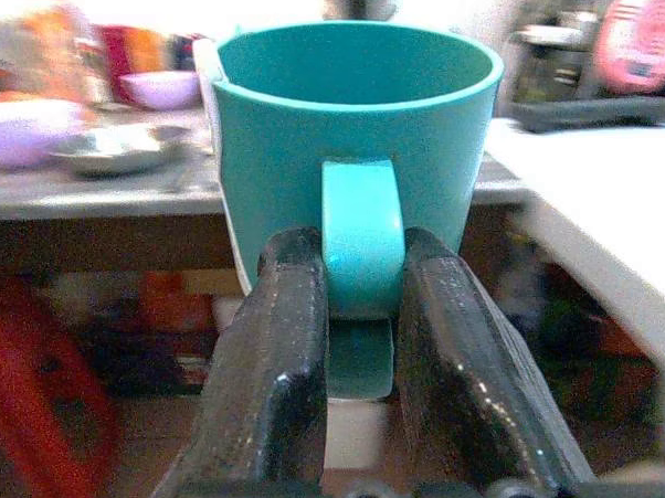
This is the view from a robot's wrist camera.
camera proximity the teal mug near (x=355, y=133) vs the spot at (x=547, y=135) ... the teal mug near (x=355, y=133)
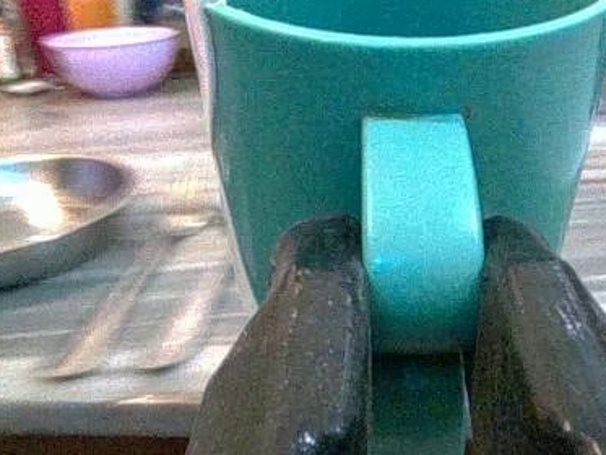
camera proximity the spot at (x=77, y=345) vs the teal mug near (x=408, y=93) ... the teal mug near (x=408, y=93)
